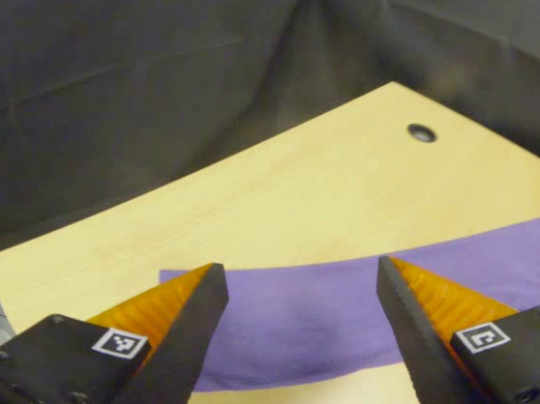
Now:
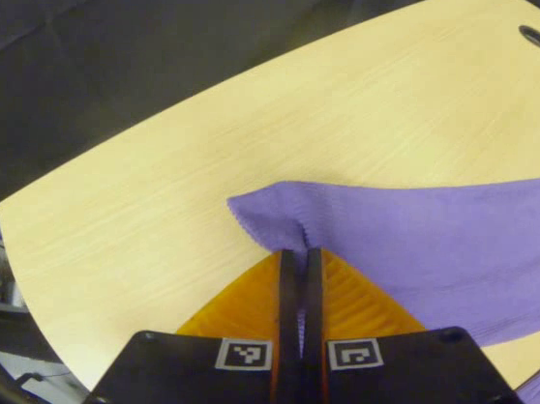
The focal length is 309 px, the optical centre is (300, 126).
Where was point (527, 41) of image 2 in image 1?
[414, 137]
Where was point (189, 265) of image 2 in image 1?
hidden
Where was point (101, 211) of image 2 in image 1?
[69, 276]
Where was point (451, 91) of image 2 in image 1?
[340, 188]
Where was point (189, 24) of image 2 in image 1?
[130, 123]
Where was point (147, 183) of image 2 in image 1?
[105, 258]
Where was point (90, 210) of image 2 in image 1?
[60, 274]
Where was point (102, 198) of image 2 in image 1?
[69, 267]
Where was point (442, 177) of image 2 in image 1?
[328, 255]
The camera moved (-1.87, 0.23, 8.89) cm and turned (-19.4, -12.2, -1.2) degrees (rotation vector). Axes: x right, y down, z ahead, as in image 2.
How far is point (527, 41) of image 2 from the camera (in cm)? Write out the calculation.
Match in image 1: (414, 137)
Lens distortion: too large to triangulate
Estimated depth ~ 35.5 cm
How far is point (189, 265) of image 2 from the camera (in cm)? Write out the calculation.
Match in image 1: hidden, so can't triangulate
Estimated depth ~ 16.9 cm
